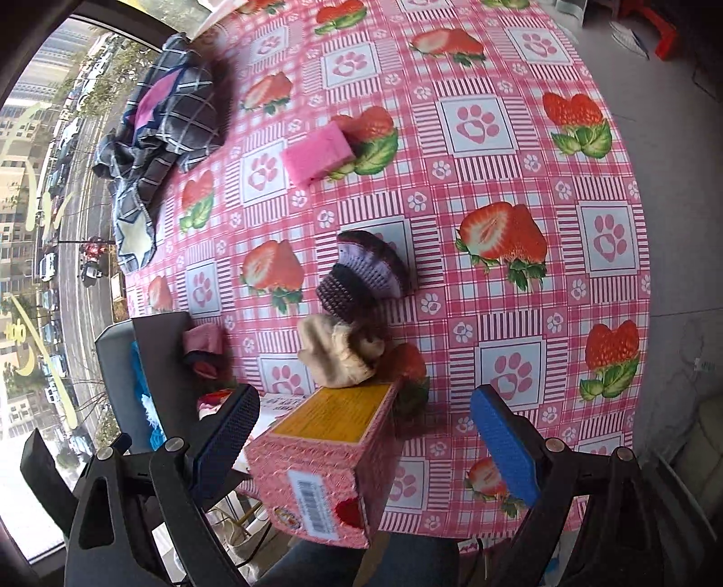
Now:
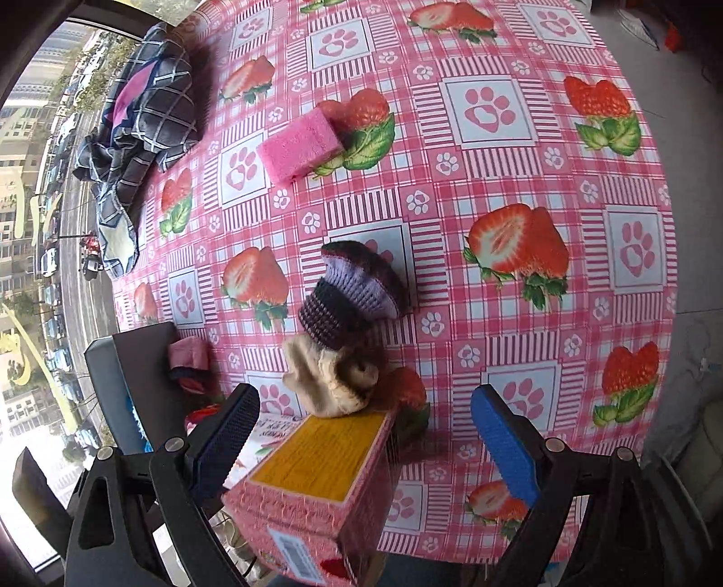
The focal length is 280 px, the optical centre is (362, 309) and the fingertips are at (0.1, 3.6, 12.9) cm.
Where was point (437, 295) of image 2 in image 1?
[434, 278]
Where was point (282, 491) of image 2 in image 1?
[302, 439]
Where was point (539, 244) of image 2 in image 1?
[520, 235]
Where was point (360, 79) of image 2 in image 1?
[369, 97]
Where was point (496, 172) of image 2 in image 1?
[483, 176]
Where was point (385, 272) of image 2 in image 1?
[391, 256]
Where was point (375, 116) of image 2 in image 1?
[382, 129]
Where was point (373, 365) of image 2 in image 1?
[379, 338]
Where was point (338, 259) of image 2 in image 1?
[352, 245]
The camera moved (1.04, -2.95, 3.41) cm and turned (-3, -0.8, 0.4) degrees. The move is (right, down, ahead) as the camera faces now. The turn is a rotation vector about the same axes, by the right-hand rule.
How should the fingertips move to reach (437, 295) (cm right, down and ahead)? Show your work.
In image 1: (434, 278)
Lens distortion: small
Corrected for the turn = (434, 278) rotated by (3, 0.8, -0.4) degrees = (438, 262)
Parallax in y = 262 - 295 = -33 px
Pixels from centre = 262 - 309 = -47 px
Depth = (focal length * move down - pixels from centre * move ahead) / parallax = (280 * (-2.95) - (-47) * 3.41) / (-33) = (-826 - (-160.27)) / (-33) = -665.73 / (-33) = 20.2 cm
Right of the camera: about 5.6 cm
Down from the camera: about -1.0 cm
From the fingertips = (right, down, depth) - fingertips = (5.6, -1.0, 20.2) - (0.1, 3.6, 12.9) = (5.5, -4.6, 7.3) cm
Would the fingertips close on that exact spot? no
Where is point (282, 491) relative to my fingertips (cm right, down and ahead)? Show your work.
In image 1: (302, 439)
Lens distortion: too large to triangulate
Estimated depth: about 13.5 cm
Right of the camera: about -4.7 cm
Down from the camera: about 10.8 cm
From the fingertips = (right, down, depth) - fingertips = (-4.7, 10.8, 13.5) - (0.1, 3.6, 12.9) = (-4.8, 7.2, 0.6) cm
Would the fingertips close on that exact spot? no
